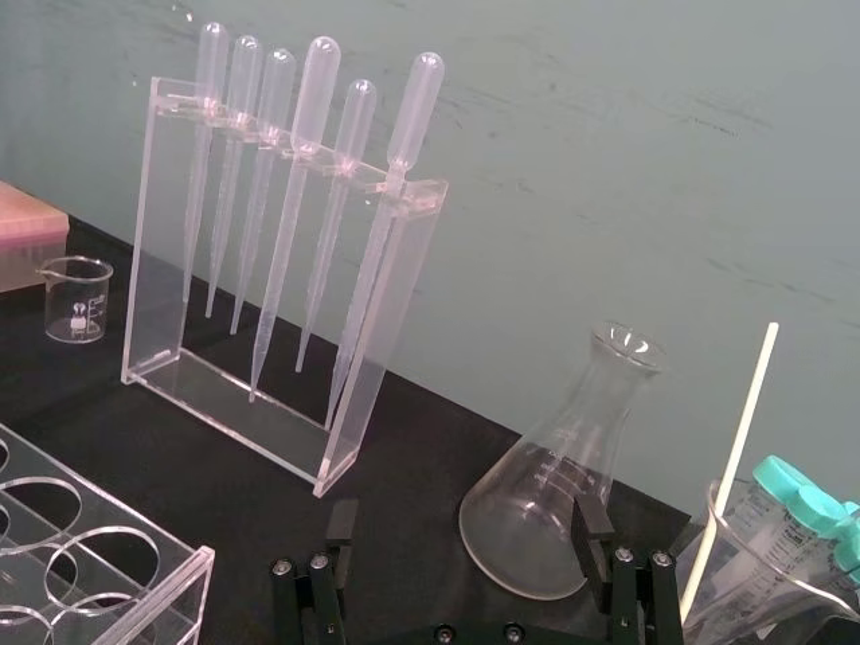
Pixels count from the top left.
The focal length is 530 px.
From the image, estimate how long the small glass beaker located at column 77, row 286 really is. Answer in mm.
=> 61 millimetres
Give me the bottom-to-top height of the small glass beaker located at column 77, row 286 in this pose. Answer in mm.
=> 50 millimetres
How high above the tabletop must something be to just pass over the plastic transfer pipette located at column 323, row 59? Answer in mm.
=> 230 millimetres
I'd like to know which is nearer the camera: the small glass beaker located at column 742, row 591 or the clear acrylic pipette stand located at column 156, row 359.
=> the small glass beaker
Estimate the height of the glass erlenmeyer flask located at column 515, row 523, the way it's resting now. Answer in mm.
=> 146 millimetres
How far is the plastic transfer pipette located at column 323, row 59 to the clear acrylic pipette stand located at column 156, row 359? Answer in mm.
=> 234 millimetres
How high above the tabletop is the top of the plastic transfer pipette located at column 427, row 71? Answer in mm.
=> 238 millimetres
